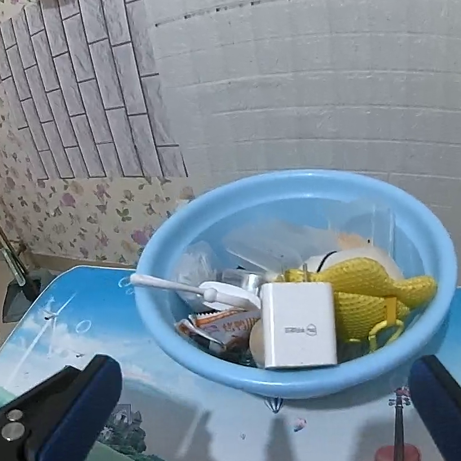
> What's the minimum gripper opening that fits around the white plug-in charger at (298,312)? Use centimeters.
3.7 centimeters
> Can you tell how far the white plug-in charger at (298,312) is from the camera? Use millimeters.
174 millimeters
